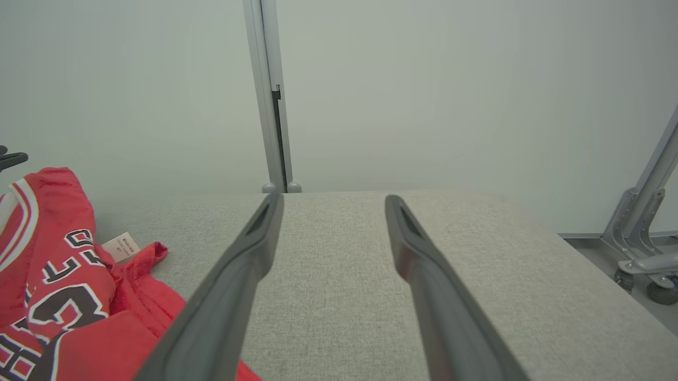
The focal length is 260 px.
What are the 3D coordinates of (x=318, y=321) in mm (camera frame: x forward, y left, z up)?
(211, 16, -110)

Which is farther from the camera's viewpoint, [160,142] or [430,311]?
[160,142]

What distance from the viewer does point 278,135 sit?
0.669 meters

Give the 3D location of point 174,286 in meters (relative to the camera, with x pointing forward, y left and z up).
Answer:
(0.242, 0.155, -0.093)

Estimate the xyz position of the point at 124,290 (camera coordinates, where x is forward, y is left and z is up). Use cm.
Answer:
(21.3, 18.0, -8.7)

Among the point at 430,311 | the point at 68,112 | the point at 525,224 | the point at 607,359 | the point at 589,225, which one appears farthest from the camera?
the point at 589,225

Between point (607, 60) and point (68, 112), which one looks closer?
point (607, 60)

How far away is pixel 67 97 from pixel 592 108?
4.229 ft

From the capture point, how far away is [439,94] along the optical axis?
0.603m

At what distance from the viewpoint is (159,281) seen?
24.8cm

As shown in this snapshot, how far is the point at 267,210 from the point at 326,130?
1.883 ft

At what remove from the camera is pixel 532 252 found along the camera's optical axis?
29.0cm

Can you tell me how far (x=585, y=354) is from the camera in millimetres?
187

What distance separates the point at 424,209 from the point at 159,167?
69.2 centimetres

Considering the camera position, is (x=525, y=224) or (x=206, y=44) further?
(x=206, y=44)

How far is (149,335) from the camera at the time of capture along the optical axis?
16.4 cm

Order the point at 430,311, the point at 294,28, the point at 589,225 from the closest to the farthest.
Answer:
the point at 430,311 → the point at 294,28 → the point at 589,225

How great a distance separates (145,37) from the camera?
55.1 centimetres

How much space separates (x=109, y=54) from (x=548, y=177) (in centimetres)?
113.5

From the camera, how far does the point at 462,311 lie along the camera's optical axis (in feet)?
0.203

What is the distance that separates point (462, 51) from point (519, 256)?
0.472 m

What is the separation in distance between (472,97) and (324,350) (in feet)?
2.045

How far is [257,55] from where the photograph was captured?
572 mm
